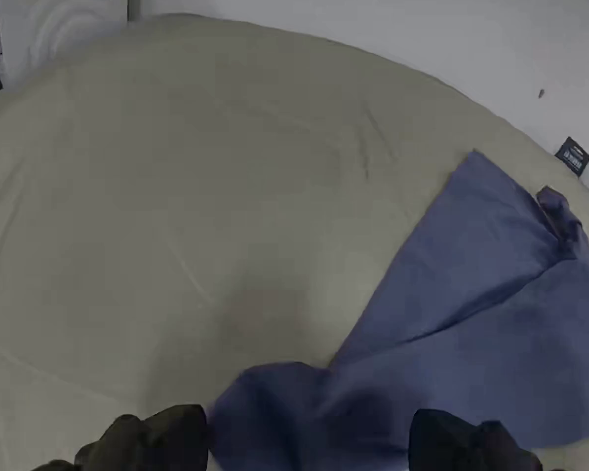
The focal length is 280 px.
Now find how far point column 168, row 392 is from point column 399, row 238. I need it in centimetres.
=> 19.7 centimetres
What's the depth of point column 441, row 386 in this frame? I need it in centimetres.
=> 13.8 centimetres
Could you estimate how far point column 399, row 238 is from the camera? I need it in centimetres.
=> 21.8 centimetres
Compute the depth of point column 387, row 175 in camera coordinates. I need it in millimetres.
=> 272 millimetres
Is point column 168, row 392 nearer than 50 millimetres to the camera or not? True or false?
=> False
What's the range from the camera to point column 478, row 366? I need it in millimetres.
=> 152 millimetres
